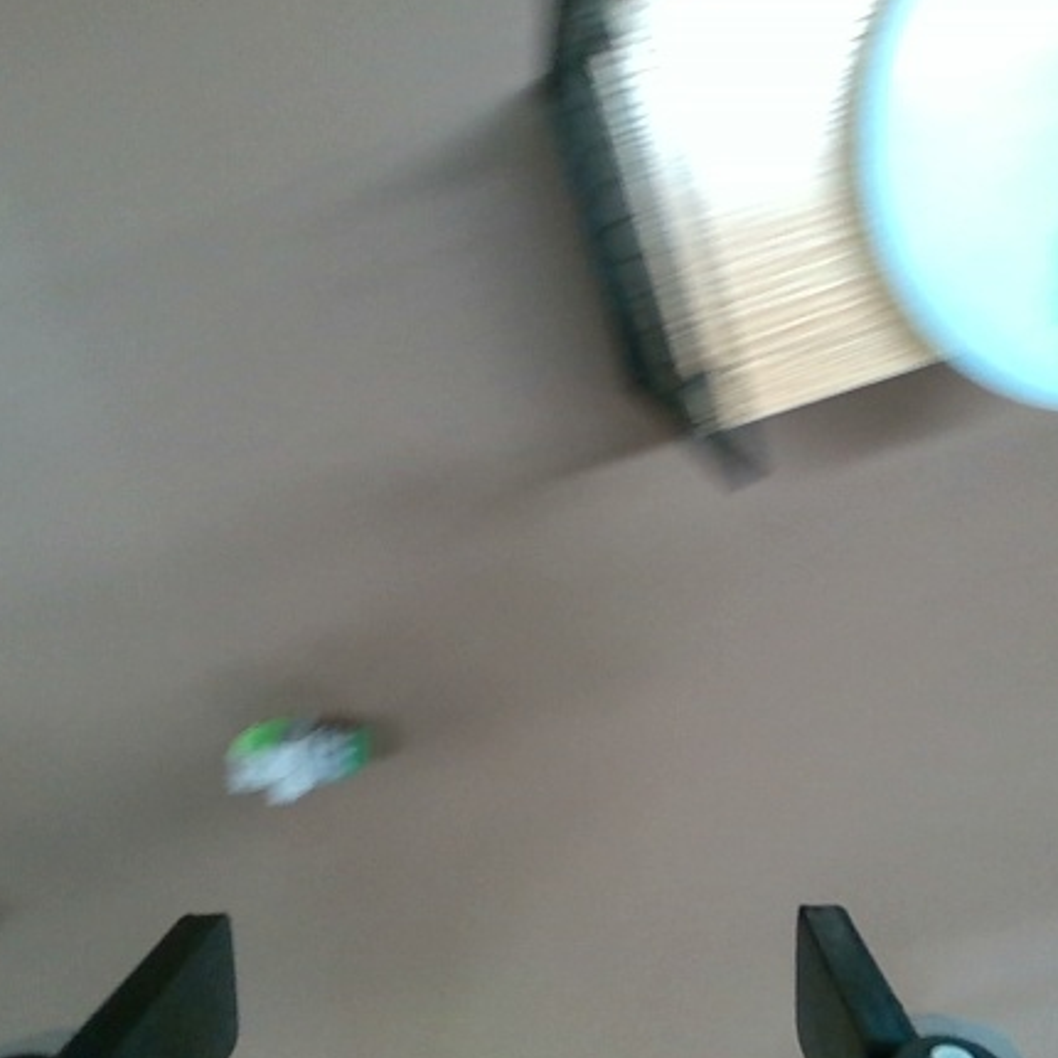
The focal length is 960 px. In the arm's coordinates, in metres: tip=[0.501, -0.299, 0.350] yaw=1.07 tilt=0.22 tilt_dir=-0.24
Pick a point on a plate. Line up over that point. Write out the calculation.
Plate: pixel (997, 79)
Going straight down, the gripper lands at: (519, 488)
Error right in the image ≈ 0.163 m
Error up in the image ≈ 0.165 m
Image right, in the arm's axes = (cos(yaw), sin(yaw)) = (cos(1.07), sin(1.07)) = (0.480, 0.877)
Image up, in the arm's axes = (-sin(yaw), cos(yaw)) = (-0.877, 0.480)
Move = error right × image right + error up × image up = 0.163 × (0.480, 0.877) + 0.165 × (-0.877, 0.480) = (-0.066, 0.222) m
New position = tip + move = (0.501, -0.299) + (-0.066, 0.222) = (0.435, -0.077) m
Distance to move = √((-0.066)² + 0.222²) = 0.232 m
Lined up before the move (within 0.02 m)? 0.232 ≥ 0.02, so no
